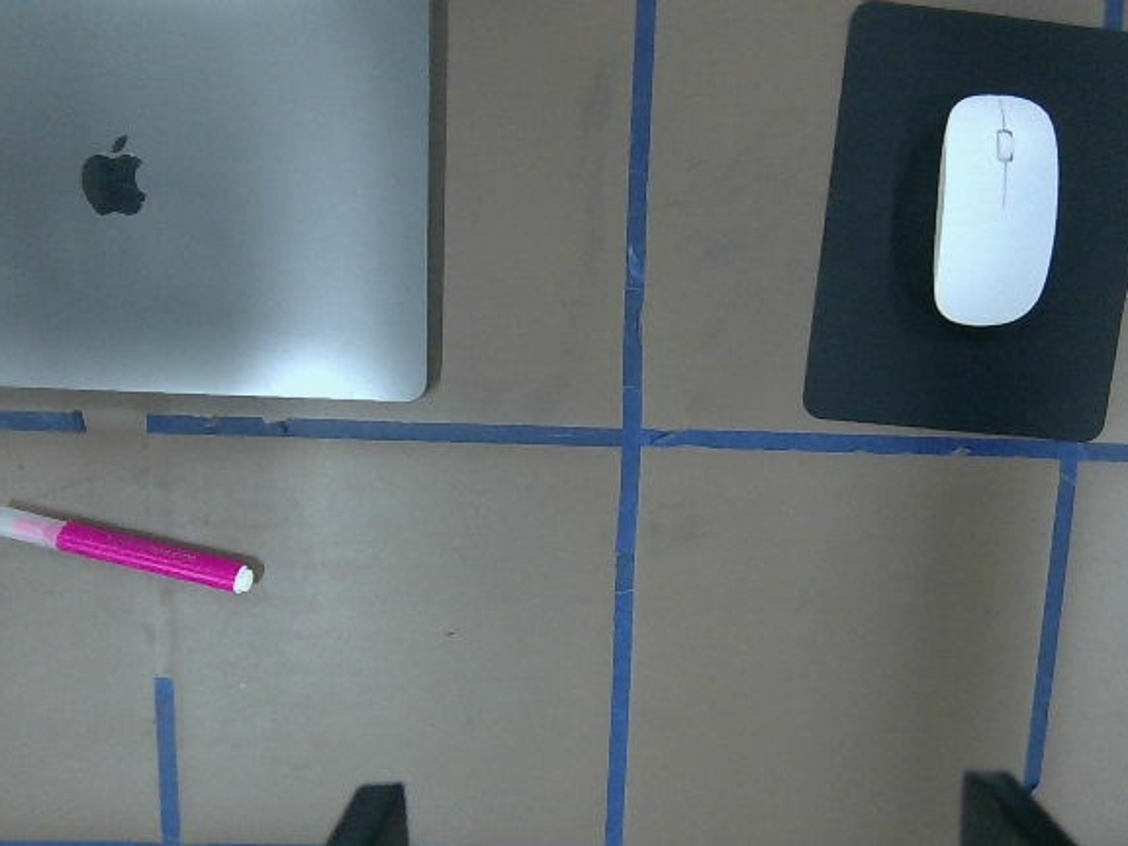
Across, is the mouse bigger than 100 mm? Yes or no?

no

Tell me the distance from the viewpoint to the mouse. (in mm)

443 mm

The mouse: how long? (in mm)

112 mm

